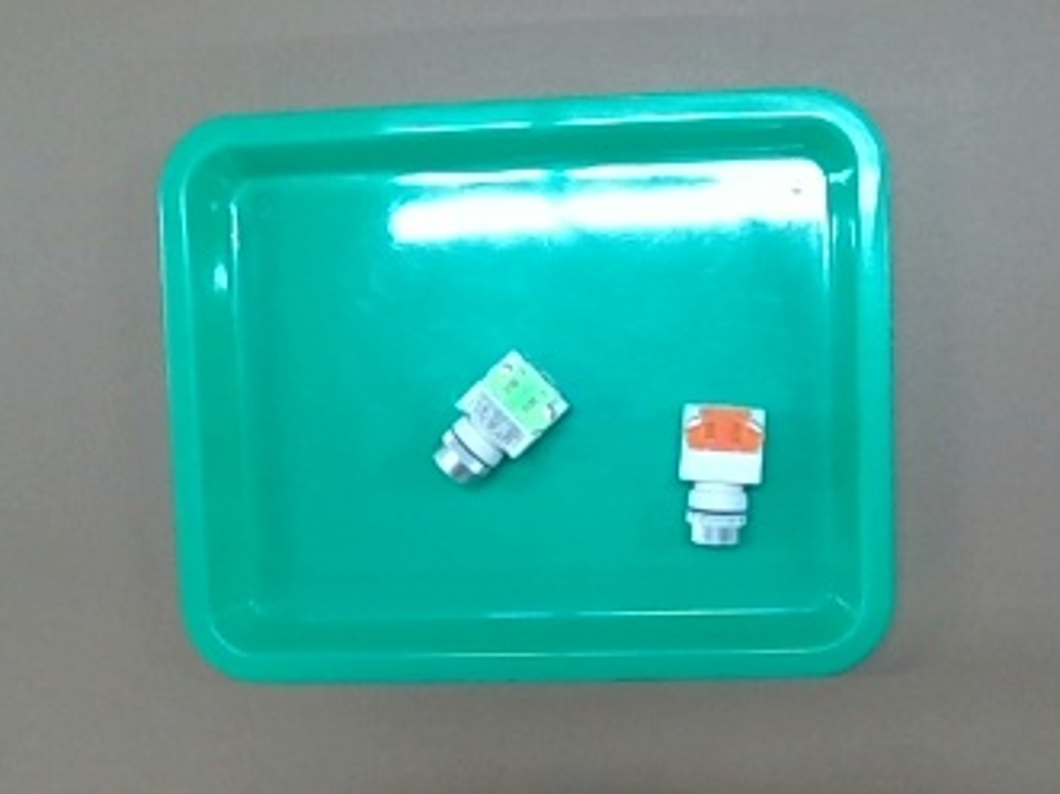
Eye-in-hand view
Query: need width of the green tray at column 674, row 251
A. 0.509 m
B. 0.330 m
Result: B.
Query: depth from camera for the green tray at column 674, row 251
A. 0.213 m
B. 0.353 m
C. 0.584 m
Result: C.
